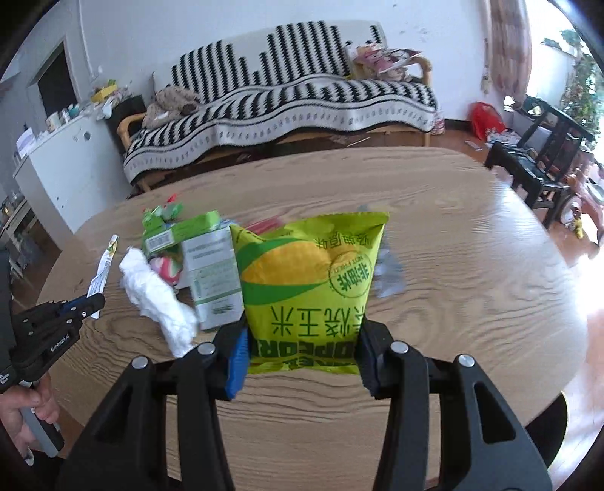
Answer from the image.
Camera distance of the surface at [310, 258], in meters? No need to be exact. 0.09m
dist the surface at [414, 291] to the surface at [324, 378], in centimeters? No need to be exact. 13cm
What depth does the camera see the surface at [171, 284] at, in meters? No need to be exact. 0.24m
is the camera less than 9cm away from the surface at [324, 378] No
